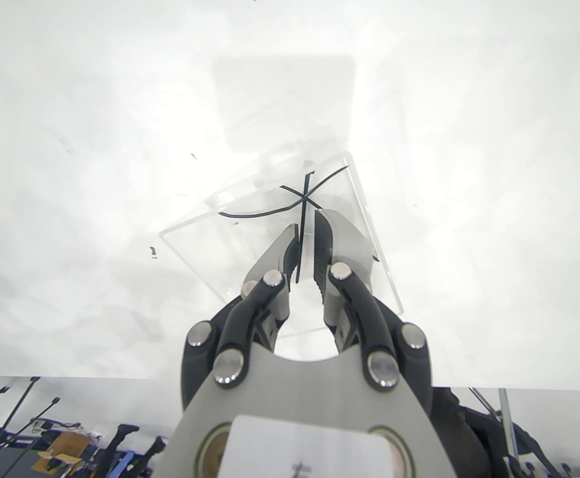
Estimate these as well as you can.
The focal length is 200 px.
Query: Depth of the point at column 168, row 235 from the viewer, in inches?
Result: 5.9 in
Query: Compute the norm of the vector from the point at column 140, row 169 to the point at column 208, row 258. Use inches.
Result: 2.9 in
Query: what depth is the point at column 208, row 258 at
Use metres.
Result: 0.159 m
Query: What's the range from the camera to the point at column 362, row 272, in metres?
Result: 0.089 m
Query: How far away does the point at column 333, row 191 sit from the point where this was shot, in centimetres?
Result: 12.4 cm
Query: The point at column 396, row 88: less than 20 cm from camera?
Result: yes
